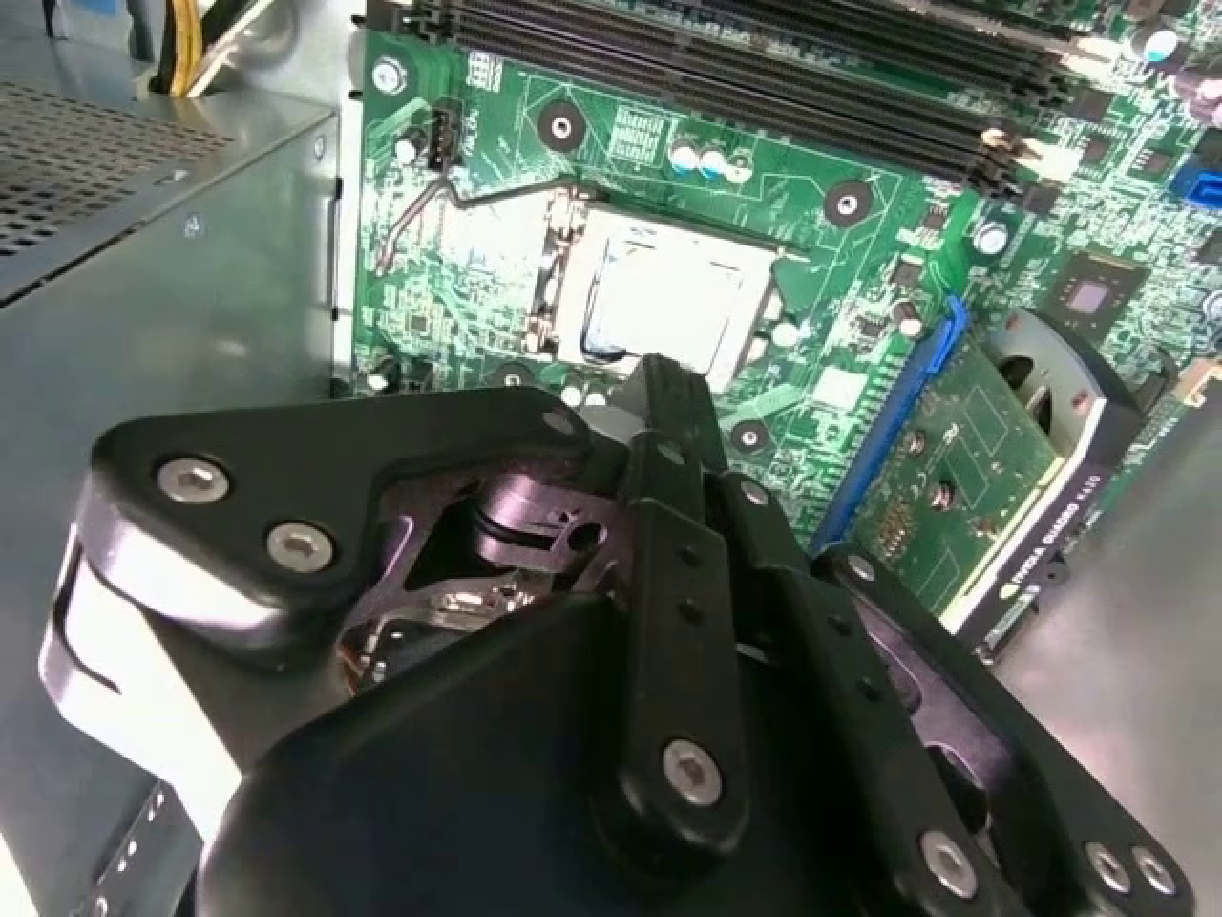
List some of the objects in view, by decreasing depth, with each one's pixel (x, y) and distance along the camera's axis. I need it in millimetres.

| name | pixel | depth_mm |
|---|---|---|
| green motherboard | [556, 230] | 203 |
| yellow cable | [182, 73] | 172 |
| perforated metal box | [159, 255] | 132 |

